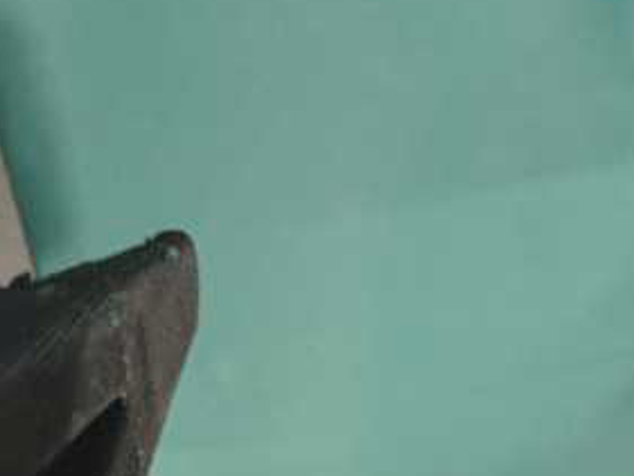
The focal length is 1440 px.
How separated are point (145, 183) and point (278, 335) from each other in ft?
0.207

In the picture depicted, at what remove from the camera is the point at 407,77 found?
40.3 centimetres

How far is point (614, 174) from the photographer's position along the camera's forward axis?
424 millimetres

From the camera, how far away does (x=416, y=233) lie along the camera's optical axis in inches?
16.74

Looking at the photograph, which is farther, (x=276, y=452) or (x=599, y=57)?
(x=276, y=452)

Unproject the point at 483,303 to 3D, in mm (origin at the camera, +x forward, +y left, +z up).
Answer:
(438, -51, -20)

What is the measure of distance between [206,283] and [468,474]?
0.111 metres

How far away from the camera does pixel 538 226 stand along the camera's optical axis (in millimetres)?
429

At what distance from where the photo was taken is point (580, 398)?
0.457 metres

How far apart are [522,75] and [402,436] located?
0.407 feet

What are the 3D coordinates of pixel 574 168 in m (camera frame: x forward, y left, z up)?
(0.421, -0.076, 0.021)

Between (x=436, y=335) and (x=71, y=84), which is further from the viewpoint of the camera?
(x=436, y=335)

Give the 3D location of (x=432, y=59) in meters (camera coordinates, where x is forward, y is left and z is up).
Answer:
(0.402, -0.032, 0.050)

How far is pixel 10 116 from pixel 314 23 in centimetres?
8.6

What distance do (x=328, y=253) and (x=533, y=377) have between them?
0.265 feet

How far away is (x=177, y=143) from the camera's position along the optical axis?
0.406m

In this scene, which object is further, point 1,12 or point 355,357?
point 355,357

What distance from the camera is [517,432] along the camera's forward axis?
0.460m

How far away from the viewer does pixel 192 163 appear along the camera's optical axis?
40.9 cm

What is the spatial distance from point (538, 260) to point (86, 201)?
134 mm

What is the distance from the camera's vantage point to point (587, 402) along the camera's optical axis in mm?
458
